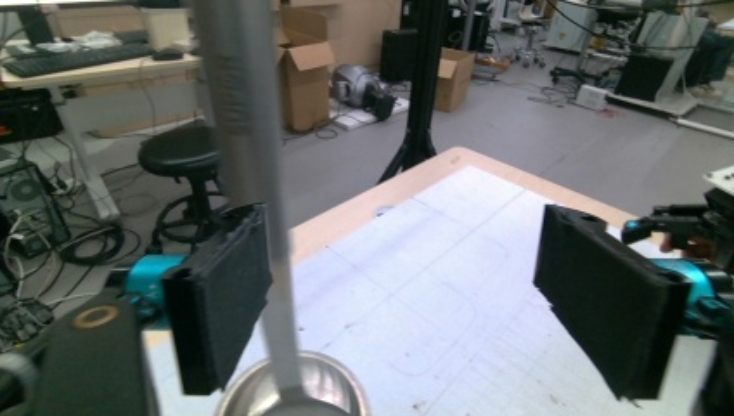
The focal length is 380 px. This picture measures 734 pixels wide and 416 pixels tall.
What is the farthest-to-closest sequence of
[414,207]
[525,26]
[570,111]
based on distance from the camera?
[525,26], [570,111], [414,207]

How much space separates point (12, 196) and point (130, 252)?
0.394m

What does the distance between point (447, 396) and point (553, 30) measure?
16.037 ft

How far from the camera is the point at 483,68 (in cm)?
361.9

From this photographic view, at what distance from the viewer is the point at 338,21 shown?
9.350 ft

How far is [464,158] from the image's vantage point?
33.44 inches

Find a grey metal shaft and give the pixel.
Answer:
(251, 174)

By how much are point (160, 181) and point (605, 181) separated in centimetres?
230.7

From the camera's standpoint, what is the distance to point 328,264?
1.752 ft

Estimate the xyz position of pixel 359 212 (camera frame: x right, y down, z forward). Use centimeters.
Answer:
(-1.4, 0.8, 64.3)

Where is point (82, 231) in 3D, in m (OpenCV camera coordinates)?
(-1.144, 0.094, 1.495)

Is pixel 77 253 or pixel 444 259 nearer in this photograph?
pixel 444 259

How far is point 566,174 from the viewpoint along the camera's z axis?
2047 mm

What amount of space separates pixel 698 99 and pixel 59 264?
435.9 cm

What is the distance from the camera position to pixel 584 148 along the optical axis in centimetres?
233.1

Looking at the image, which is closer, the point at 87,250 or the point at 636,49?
the point at 87,250

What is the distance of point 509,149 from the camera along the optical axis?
2.272m

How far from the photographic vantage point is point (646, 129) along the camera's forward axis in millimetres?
2650
